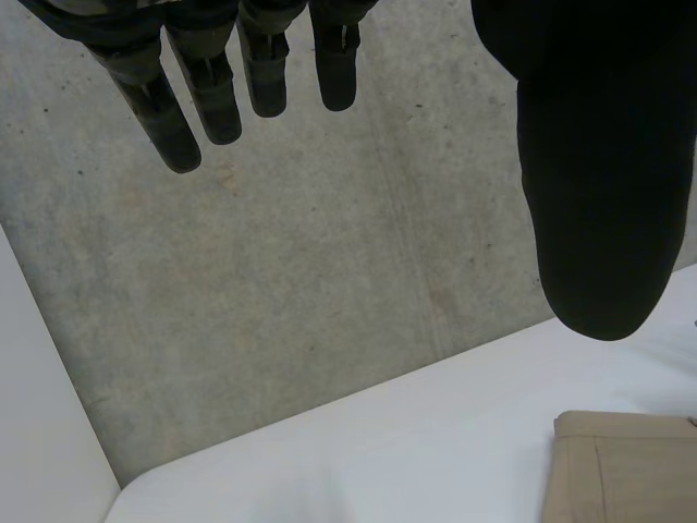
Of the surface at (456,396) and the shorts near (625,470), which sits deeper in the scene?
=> The surface at (456,396).
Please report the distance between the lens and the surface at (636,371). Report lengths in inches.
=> 21.6 inches.
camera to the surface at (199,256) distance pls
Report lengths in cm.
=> 66.2 centimeters.
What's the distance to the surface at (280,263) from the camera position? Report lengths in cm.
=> 68.5 centimeters.
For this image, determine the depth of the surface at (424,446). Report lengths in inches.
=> 21.0 inches.
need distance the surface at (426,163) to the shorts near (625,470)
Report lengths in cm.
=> 49.5 centimeters.
